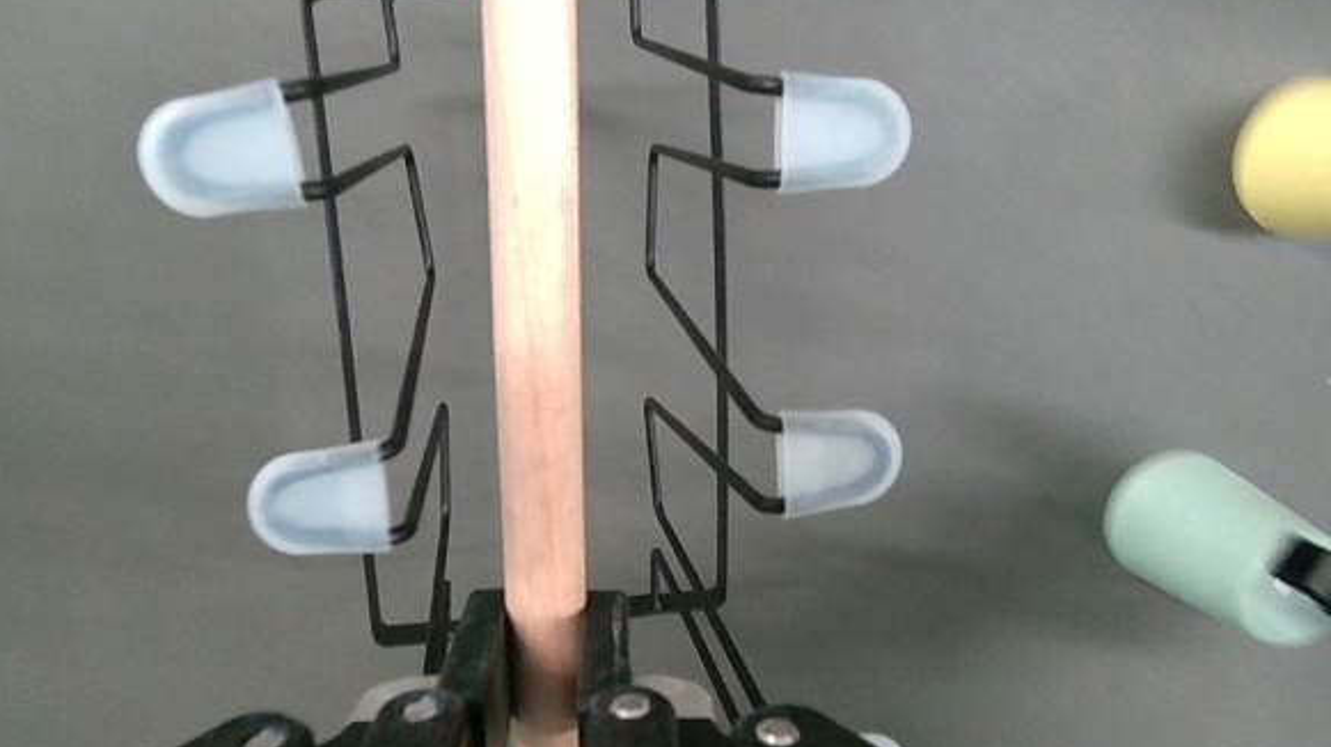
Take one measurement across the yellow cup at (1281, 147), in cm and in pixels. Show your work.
True size ≈ 7.1 cm
Opposite edges: (1281, 85), (1281, 232)
Size in pixels = 232 − 85 = 147 px
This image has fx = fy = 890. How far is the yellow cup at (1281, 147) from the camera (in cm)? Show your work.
Distance = focal length × true size ÷ size in pixels = 890 × 7.1 ÷ 147 = 43.0 cm
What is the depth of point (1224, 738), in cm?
52.4
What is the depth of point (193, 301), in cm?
39.7
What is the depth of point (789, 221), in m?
0.419
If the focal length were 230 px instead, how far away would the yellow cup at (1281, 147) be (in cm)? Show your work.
Distance = focal length × true size ÷ size in pixels = 230 × 7.1 ÷ 147 = 11.1 cm
